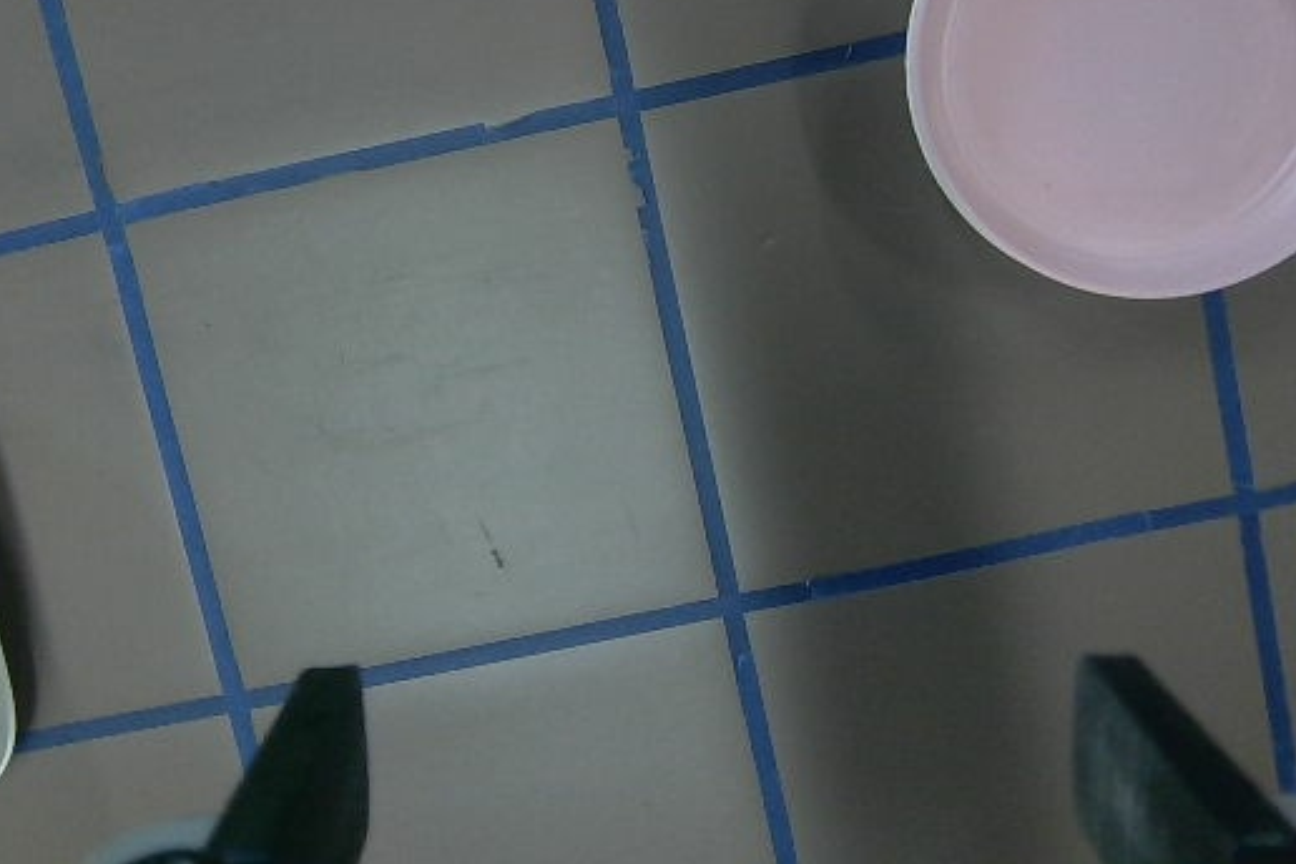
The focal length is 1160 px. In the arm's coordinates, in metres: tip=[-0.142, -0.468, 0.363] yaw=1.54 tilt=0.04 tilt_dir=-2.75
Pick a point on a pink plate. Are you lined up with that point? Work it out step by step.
Pink plate: pixel (1154, 43)
Spot straight below the gripper: (670, 332)
Error right in the image ≈ 0.212 m
Error up in the image ≈ 0.125 m
Image right, in the arm's axes = (cos(yaw), sin(yaw)) = (cos(1.54), sin(1.54)) = (0.031, 1.000)
Image up, in the arm's axes = (-sin(yaw), cos(yaw)) = (-1.000, 0.031)
Move = error right × image right + error up × image up = 0.212 × (0.031, 1.000) + 0.125 × (-1.000, 0.031) = (-0.118, 0.216) m
New position = tip + move = (-0.142, -0.468) + (-0.118, 0.216) = (-0.260, -0.252) m
Length of the move = √((-0.118)² + 0.216²) = 0.246 m
Lined up (within 0.02 m)? 0.246 ≥ 0.02, so no
